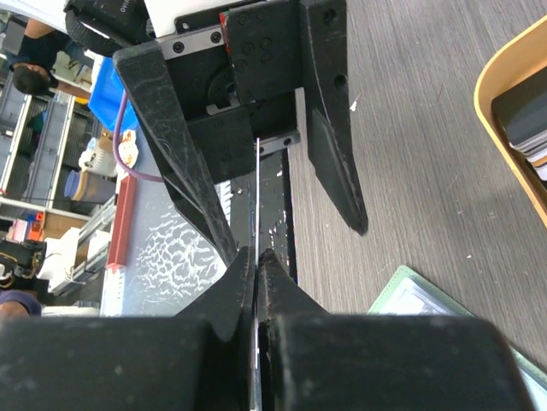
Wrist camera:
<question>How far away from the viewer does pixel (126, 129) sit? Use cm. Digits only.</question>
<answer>94.7</answer>
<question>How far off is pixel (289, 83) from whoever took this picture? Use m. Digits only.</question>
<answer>0.210</answer>
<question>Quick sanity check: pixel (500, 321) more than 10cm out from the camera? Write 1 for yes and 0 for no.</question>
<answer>1</answer>
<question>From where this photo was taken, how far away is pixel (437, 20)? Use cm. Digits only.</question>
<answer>34.5</answer>
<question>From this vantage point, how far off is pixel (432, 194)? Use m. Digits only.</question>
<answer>0.305</answer>
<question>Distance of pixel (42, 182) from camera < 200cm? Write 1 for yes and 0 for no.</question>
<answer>0</answer>
